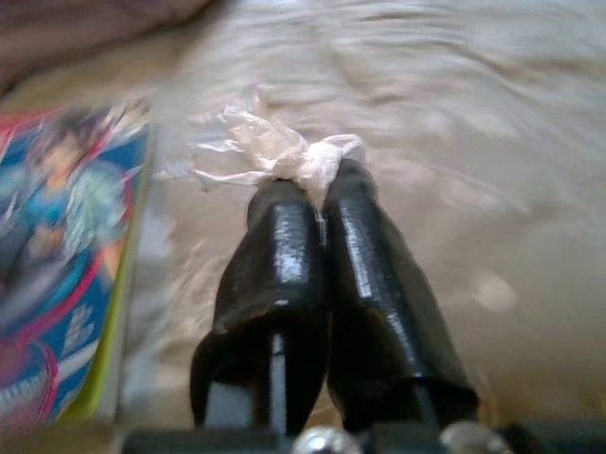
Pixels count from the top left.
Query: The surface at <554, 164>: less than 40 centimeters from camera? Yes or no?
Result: yes
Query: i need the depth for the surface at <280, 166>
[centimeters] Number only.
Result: 8.8
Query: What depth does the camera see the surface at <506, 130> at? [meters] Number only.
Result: 0.270
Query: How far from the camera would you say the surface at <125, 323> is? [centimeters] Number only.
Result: 18.0
